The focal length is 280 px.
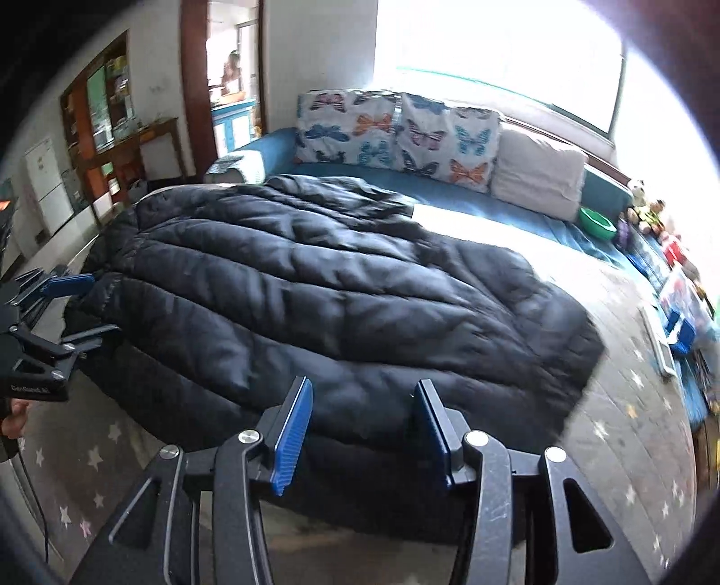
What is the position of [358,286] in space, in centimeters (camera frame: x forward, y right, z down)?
(16.3, -0.1, -1.2)

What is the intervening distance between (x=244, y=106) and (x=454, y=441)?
3.186 metres

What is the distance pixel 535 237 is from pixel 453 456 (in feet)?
1.494

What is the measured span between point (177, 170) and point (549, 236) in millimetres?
2690

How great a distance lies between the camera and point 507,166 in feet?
3.763

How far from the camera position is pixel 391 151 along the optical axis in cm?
128.5

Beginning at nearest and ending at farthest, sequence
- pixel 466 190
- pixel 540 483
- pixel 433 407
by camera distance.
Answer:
pixel 540 483 → pixel 433 407 → pixel 466 190

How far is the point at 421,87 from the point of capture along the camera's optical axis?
1492 millimetres

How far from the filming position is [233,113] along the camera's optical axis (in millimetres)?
2019

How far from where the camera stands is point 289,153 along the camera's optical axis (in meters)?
1.306

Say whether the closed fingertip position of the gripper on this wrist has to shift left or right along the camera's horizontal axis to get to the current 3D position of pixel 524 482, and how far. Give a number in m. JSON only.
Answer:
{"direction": "right", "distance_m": 0.046}

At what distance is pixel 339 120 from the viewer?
1218 millimetres

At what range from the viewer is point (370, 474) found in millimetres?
113

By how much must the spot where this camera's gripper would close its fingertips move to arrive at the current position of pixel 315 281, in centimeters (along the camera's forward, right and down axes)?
(3.7, -2.9, -5.3)

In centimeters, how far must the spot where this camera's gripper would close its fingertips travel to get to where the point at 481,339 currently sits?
6.9

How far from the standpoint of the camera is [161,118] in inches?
54.59

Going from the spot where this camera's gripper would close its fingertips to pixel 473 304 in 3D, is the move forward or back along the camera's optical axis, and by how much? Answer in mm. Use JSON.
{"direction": "forward", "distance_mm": 29}

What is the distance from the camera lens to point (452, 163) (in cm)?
120.6

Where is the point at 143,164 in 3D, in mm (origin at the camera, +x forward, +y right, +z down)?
(1679, -1993, -1312)

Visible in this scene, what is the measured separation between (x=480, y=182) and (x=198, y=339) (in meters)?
1.457

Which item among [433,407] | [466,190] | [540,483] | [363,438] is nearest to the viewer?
[540,483]

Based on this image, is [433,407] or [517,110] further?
[517,110]

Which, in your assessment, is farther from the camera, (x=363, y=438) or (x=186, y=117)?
(x=186, y=117)

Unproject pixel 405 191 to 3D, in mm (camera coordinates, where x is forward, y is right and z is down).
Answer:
(1148, 197, -517)

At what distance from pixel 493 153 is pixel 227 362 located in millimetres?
1478

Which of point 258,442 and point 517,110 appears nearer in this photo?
point 258,442

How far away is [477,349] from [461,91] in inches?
84.21
